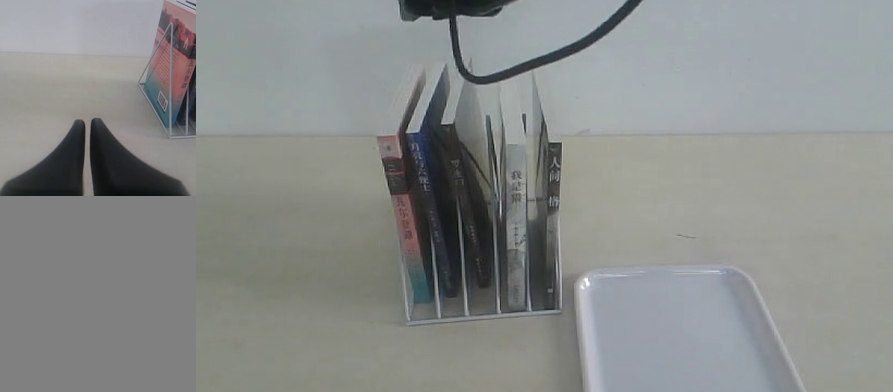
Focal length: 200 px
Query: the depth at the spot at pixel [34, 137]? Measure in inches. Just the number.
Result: 14.5
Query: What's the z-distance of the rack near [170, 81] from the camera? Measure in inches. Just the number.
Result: 15.5
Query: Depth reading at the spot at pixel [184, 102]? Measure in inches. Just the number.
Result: 15.6
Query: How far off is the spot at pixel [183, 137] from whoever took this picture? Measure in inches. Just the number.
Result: 15.6
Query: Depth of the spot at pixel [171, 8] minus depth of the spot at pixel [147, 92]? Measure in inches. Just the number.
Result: -4.5
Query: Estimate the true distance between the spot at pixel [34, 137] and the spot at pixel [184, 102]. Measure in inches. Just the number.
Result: 11.4
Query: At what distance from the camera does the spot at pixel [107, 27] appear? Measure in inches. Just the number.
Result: 24.8
